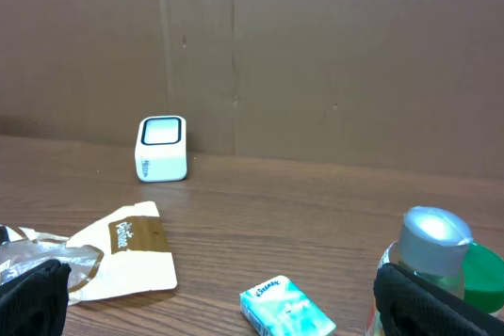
**How far should you strafe to line up with the teal packet, in mm? No need to be exact.**
right 45

**by how far is the teal packet above or below the gripper axis in the wrist cam image
Measure in mm. No need to be exact.**
down 156

**How far must I push the gripper forward so the fingertips line up with the teal packet, in mm? No need to be exact.**
117

